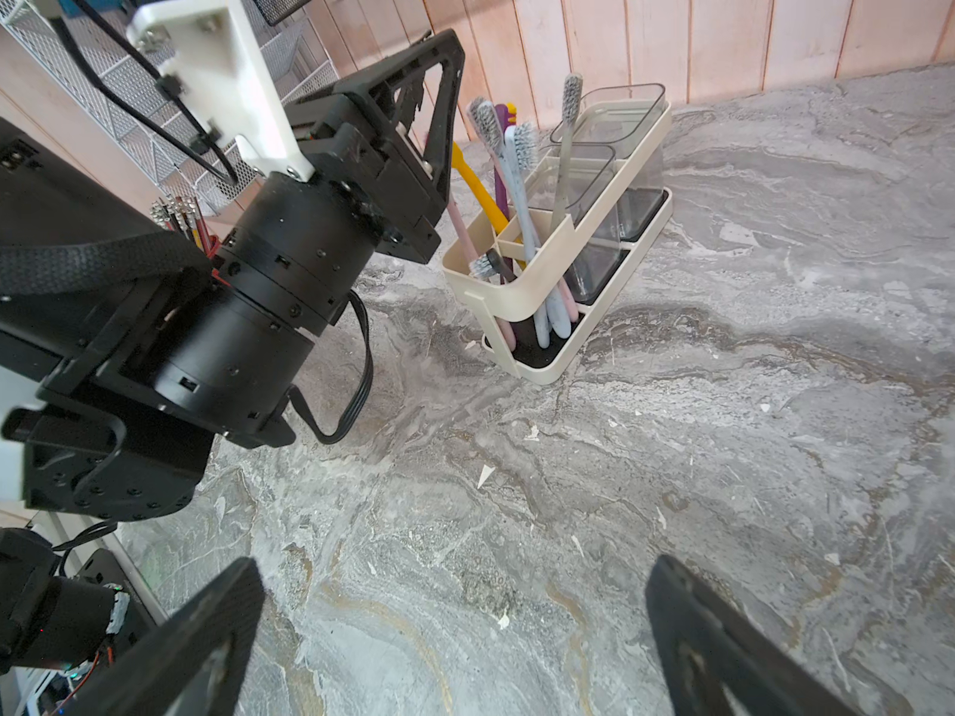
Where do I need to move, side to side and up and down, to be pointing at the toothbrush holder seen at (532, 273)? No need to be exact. 0.05 m right, 0.01 m up
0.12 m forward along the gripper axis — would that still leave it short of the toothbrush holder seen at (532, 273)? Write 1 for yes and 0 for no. 1
